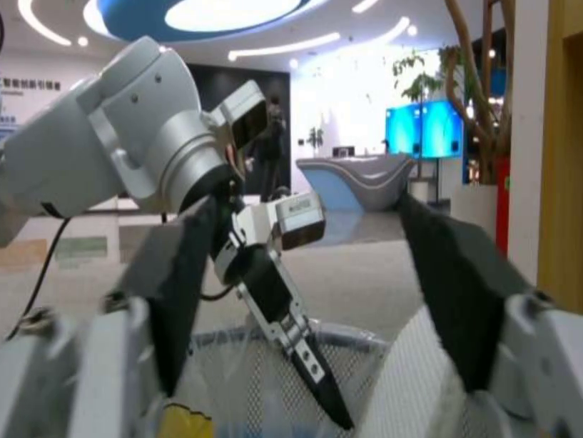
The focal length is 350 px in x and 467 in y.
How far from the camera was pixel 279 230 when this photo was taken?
0.302 m

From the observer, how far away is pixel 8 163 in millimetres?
380

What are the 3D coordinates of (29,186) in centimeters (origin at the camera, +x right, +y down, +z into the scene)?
(-29.2, -2.7, 37.7)

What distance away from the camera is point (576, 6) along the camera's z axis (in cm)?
56.9

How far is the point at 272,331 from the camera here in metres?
0.282

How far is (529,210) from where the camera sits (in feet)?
4.301

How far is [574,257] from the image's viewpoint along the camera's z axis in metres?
0.678

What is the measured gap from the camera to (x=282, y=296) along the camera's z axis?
0.285 metres

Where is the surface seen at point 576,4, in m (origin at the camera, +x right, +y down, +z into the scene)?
(0.458, -0.259, 0.569)

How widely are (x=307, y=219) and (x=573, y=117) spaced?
0.624m

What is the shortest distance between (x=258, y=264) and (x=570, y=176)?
0.670 metres

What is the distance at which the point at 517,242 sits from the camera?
1394 millimetres

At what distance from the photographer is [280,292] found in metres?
0.286

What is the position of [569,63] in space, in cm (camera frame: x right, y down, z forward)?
(48.9, -20.5, 62.0)
